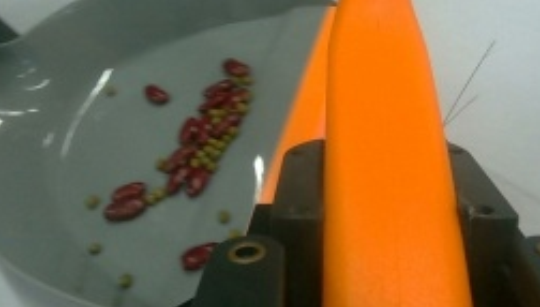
1. what is distance of point (427, 33) to the camera
23.0 centimetres
2. Would point (163, 20) be more than 60 centimetres from the camera in this shot? True or false?
False
3. From this vantage point, how far off is point (245, 101)?
23.2 centimetres
4. between point (181, 297) and point (142, 65) which is further from camera
Point (142, 65)
5. Depth estimate for point (108, 132), please.
24.3 centimetres
6. how far point (142, 65) from point (163, 20)
2.7 centimetres
